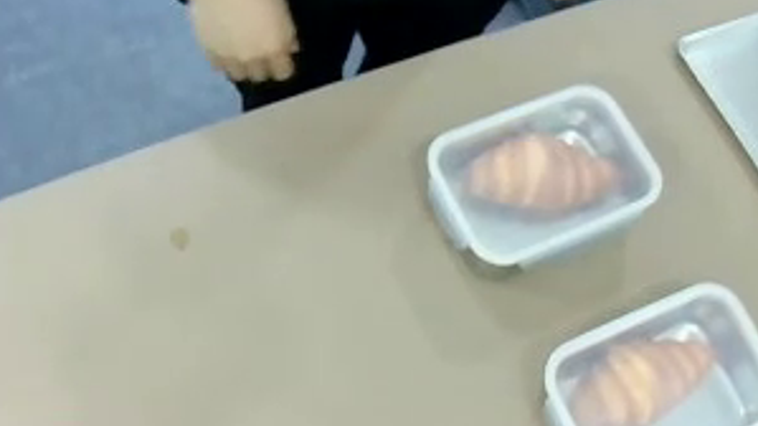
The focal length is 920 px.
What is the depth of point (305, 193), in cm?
82.5
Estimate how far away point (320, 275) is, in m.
0.79
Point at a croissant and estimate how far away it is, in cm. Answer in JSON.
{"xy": [538, 173], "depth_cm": 83.1}
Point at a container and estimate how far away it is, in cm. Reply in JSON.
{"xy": [741, 399], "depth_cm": 73.2}
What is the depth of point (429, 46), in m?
1.03
